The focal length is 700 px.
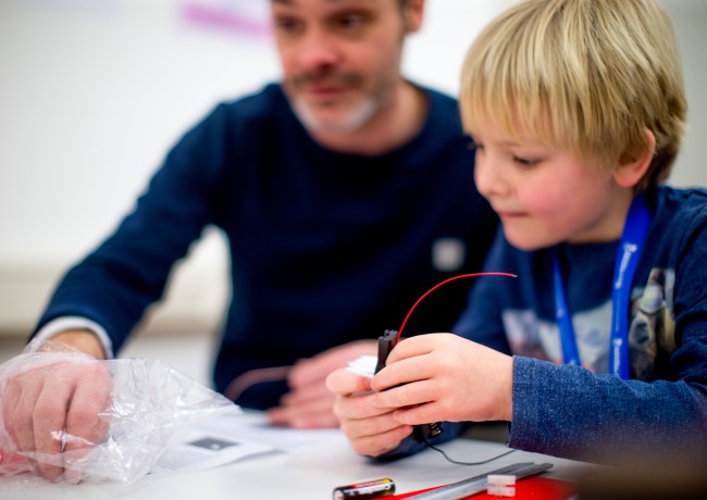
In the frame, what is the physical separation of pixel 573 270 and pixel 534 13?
0.32 meters

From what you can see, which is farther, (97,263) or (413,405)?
(97,263)

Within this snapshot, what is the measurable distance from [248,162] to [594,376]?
86 centimetres

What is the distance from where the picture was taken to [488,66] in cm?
84

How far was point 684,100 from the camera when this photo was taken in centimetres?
82

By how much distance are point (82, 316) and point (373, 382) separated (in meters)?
0.48

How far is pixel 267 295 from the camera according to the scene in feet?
4.41

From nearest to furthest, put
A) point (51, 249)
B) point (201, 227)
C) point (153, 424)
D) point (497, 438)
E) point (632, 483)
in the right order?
point (632, 483) < point (153, 424) < point (497, 438) < point (201, 227) < point (51, 249)

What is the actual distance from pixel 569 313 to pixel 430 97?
0.67 meters

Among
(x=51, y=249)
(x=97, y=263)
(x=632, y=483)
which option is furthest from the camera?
(x=51, y=249)

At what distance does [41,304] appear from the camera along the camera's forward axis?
1.86 meters

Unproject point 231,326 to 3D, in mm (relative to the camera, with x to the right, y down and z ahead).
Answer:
(-246, 154, 1407)

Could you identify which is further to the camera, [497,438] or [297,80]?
[297,80]

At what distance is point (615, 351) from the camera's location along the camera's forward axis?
0.78 m

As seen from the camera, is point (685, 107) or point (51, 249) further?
point (51, 249)

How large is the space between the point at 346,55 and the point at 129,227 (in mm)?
485

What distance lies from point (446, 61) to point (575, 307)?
1.47 metres

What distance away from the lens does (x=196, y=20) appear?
2064 millimetres

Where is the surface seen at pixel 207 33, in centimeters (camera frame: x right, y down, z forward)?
(-44, -65, 209)

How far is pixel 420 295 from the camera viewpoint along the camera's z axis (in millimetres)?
1219

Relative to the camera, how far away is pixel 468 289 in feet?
3.80

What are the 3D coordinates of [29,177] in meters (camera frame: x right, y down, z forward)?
(-0.86, -0.19, 1.87)

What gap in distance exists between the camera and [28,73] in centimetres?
187
